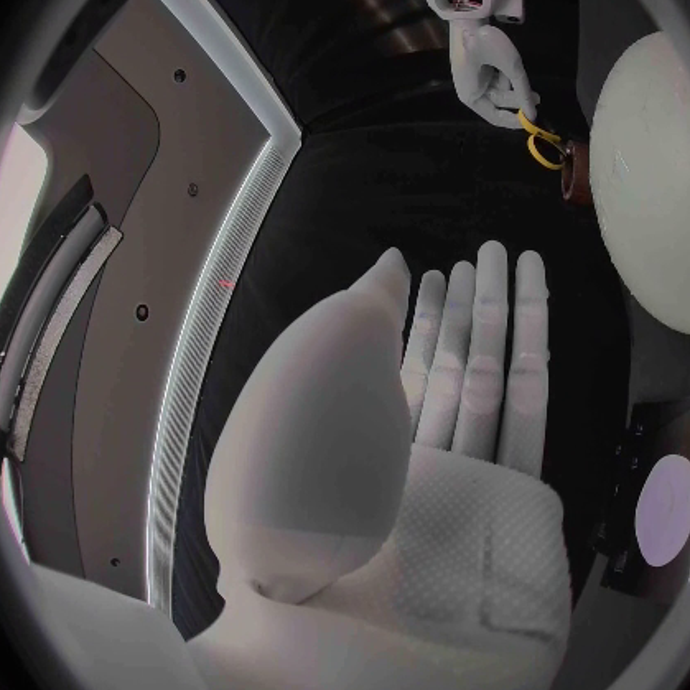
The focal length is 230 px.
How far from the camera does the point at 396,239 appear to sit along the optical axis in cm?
73.6

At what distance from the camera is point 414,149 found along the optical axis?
31.11 inches

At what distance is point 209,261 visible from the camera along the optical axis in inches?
45.19

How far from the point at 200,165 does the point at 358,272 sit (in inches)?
40.74

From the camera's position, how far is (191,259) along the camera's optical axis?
1.065 metres

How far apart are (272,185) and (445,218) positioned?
1.187 meters

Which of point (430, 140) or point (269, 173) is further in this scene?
point (269, 173)

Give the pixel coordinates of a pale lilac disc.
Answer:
(667, 504)

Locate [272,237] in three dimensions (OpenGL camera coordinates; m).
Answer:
(-0.423, 0.487, -1.198)

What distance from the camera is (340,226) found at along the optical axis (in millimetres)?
909

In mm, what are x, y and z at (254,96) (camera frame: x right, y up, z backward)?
(-585, 1191, -978)

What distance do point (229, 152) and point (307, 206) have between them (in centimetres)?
57.9

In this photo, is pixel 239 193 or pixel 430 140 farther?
pixel 239 193

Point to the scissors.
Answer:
(542, 142)

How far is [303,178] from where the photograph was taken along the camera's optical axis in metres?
1.197

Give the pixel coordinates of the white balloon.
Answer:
(667, 181)

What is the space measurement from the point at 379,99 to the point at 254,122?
77.0 centimetres

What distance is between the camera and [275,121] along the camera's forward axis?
3.788 feet

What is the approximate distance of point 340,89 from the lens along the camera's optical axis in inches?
38.62

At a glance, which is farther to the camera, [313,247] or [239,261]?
[239,261]
